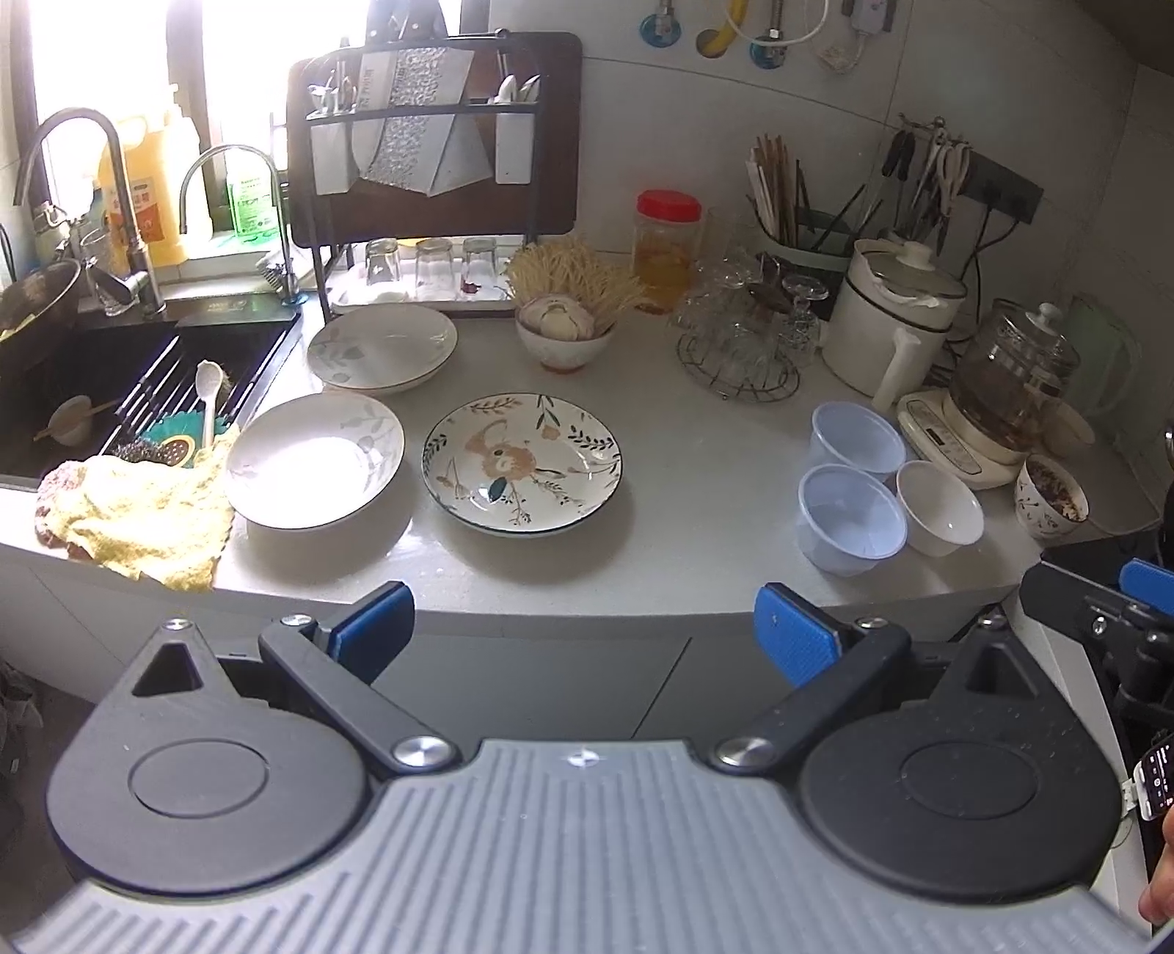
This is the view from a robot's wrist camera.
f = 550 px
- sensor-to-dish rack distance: 51 cm
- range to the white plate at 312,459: 50 cm
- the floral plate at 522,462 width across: 18 cm
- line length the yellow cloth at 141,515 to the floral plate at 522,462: 40 cm
